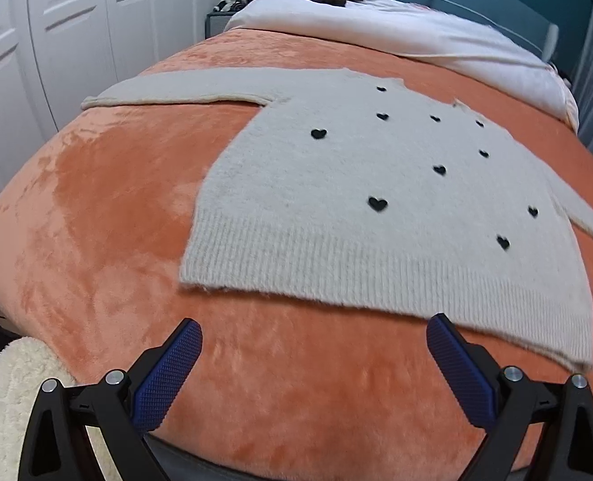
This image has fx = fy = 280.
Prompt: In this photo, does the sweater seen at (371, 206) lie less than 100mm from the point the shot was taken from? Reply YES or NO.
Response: NO

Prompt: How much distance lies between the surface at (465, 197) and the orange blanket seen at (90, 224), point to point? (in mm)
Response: about 414mm

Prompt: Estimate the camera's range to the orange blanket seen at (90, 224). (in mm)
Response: about 218mm

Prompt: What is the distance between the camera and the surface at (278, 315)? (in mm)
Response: about 189mm

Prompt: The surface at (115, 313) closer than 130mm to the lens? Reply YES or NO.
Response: NO

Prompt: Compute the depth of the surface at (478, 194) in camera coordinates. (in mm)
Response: about 286mm

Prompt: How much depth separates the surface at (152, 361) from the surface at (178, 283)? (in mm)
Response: about 120mm

